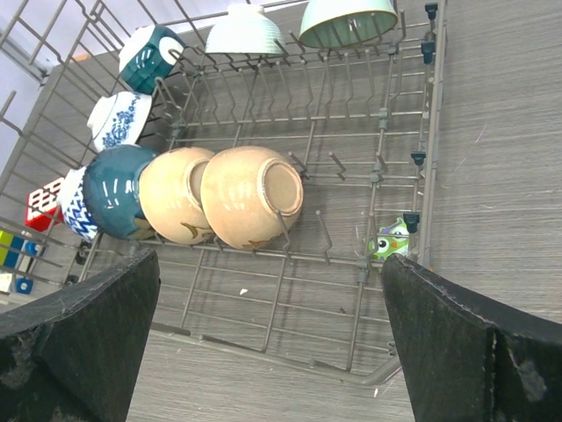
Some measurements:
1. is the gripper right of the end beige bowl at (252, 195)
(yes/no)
Yes
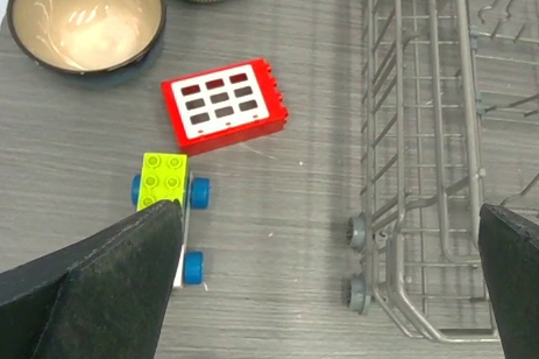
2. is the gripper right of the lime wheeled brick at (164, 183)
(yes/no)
Yes
